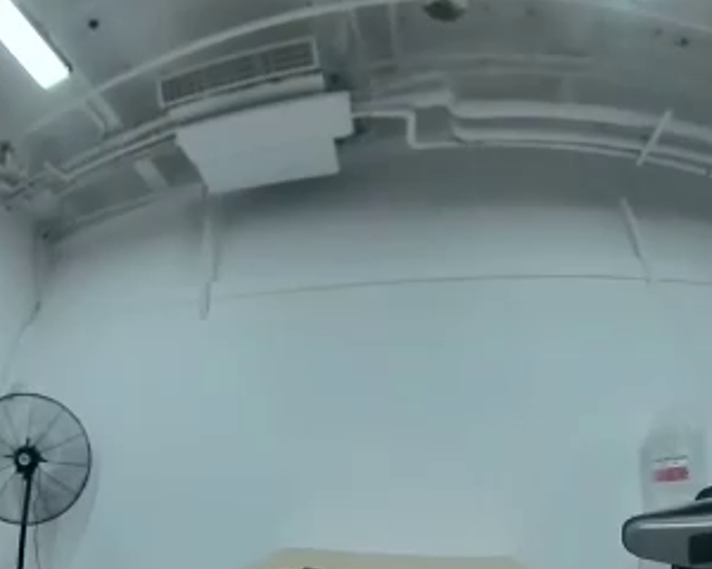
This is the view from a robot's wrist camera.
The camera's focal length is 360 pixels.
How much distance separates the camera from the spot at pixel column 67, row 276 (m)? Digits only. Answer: 2.40
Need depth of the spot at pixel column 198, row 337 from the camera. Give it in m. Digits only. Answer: 1.93
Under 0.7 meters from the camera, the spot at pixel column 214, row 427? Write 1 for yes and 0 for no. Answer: 0
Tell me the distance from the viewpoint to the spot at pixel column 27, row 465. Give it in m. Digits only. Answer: 1.28
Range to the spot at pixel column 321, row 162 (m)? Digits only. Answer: 2.17
